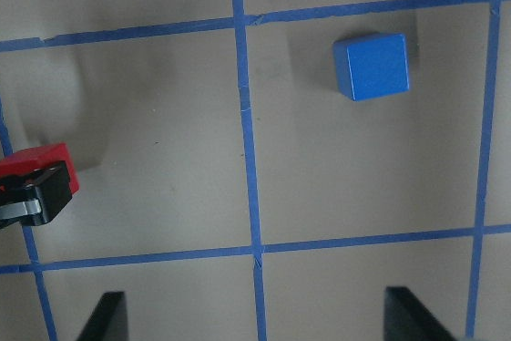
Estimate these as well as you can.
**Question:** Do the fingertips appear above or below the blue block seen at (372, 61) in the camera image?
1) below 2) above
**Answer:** 1

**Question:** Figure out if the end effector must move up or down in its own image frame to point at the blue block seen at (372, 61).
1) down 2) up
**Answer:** 2

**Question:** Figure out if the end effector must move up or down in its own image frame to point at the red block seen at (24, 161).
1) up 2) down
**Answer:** 1

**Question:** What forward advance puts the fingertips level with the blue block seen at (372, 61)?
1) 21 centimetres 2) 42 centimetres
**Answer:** 1

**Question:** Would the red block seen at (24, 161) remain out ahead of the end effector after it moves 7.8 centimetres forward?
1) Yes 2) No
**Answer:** 1

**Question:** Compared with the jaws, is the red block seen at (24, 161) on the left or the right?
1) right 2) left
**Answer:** 2

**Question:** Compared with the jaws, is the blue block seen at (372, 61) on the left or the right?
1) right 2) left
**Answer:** 1

